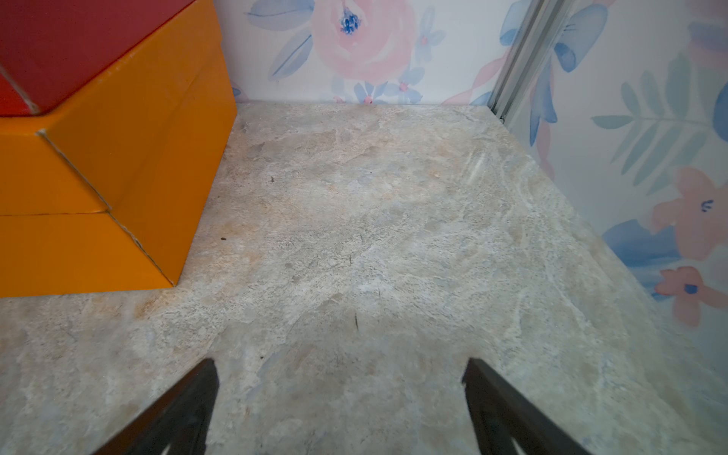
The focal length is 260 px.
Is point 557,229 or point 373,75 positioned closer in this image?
point 557,229

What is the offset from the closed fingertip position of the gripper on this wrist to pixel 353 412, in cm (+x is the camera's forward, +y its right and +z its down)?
(4.7, 0.3, 4.5)

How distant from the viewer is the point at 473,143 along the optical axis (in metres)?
0.32

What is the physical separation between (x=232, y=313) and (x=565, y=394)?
0.21 metres

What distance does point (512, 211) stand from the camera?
0.25m

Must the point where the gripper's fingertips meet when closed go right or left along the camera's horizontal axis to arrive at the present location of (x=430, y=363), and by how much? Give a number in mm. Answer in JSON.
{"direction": "right", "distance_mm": 51}

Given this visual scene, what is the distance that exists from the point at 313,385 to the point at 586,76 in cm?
41.1

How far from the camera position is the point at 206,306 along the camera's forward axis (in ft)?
0.58

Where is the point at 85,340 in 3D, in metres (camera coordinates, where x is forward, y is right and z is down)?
(0.160, -0.165, 0.066)

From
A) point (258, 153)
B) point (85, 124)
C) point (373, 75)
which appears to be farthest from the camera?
point (373, 75)

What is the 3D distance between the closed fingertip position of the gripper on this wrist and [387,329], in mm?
82

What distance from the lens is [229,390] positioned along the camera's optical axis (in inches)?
5.77

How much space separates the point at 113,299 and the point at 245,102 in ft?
0.93

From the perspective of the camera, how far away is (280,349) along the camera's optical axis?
162 millimetres

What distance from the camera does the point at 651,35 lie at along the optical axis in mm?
234

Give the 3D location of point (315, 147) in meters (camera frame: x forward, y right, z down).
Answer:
(0.302, -0.038, -0.089)

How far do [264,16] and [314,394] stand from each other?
40.0 centimetres

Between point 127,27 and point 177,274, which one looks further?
point 177,274

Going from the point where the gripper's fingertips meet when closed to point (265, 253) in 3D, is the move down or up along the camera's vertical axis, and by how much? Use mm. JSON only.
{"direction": "up", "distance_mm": 31}

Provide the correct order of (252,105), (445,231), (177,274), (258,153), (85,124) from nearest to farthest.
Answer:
(85,124)
(177,274)
(445,231)
(258,153)
(252,105)

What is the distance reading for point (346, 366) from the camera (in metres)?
0.16

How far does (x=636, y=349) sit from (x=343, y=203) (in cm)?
23.4

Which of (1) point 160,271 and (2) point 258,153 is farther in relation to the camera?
(2) point 258,153

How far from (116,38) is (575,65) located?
0.44m

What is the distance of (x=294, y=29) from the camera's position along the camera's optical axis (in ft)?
1.12

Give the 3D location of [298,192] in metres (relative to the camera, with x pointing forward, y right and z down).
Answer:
(0.253, -0.049, -0.032)

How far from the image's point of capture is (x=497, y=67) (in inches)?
14.91
